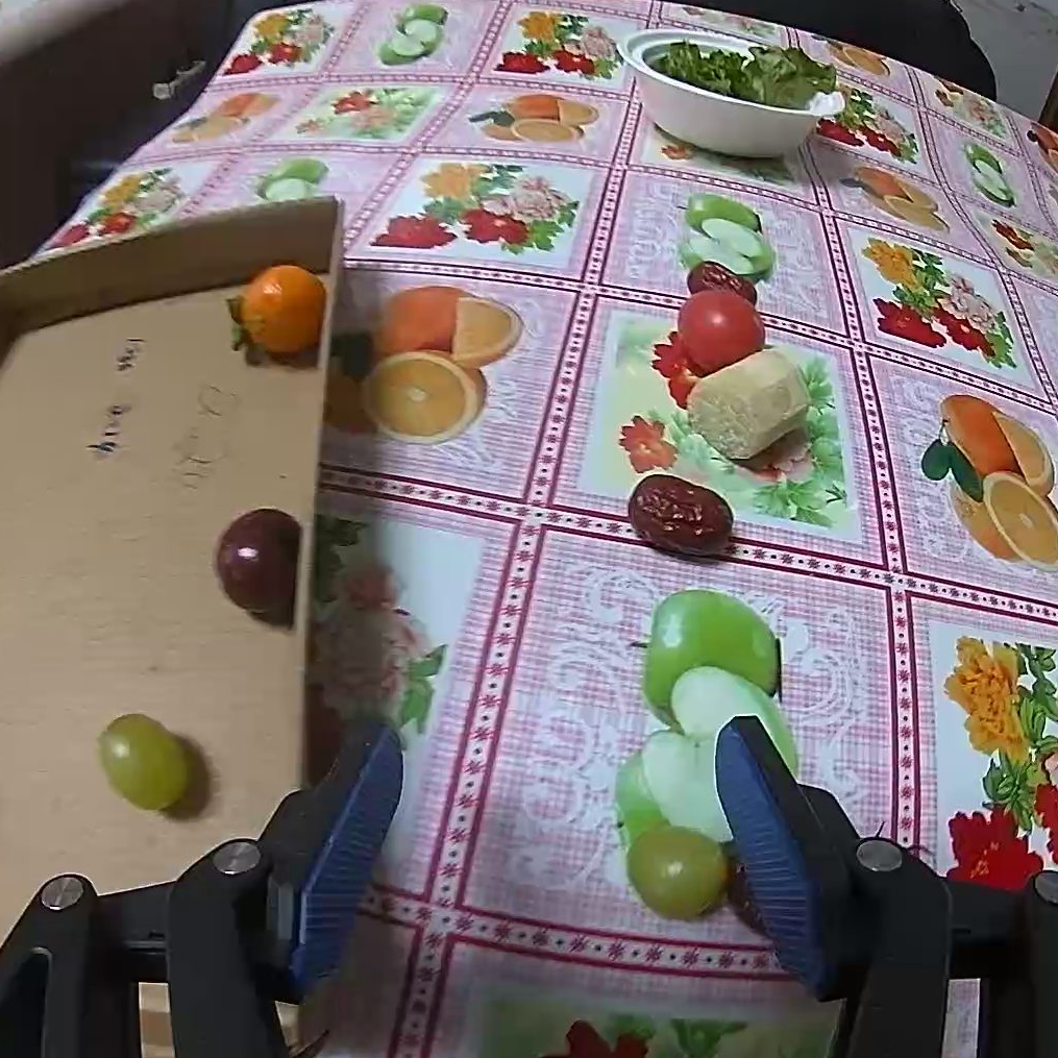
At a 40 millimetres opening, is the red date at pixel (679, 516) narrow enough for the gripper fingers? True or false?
true
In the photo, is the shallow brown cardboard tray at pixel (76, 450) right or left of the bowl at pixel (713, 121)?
left
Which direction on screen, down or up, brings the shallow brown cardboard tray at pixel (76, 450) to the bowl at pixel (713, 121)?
up
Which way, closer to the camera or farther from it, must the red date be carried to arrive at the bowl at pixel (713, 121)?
farther
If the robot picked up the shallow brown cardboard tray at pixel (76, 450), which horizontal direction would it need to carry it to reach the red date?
right
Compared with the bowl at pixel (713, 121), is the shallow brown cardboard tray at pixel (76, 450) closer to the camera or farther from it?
closer
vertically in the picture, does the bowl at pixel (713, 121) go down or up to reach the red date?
down
